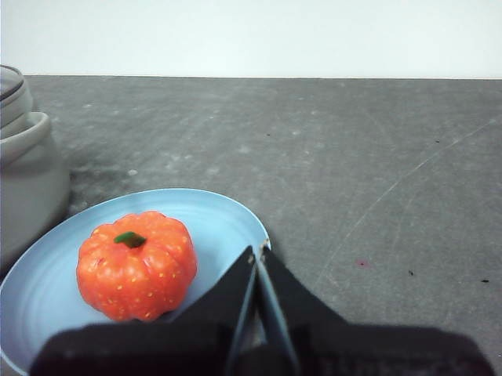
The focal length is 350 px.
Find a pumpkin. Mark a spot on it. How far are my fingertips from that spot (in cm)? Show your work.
Where the fingertips would meet: at (257, 255), depth: about 13.4 cm
Pumpkin: at (136, 268), depth: about 22.8 cm
Forward = object depth - fingertip depth = 22.8 - 13.4 = 9.4 cm
Right of the fingertips: about -7.7 cm
Down from the fingertips: about 2.6 cm
Total distance = sqrt(forward^2 + right^2 + down^2) = sqrt(9.4^2 + (-7.7)^2 + 2.6^2) = 12.4 cm
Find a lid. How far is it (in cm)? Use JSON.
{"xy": [11, 74], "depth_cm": 34.2}
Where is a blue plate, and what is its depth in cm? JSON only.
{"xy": [42, 303], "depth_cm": 27.0}
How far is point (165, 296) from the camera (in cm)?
23.1
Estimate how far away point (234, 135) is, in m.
0.518
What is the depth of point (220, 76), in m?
0.791
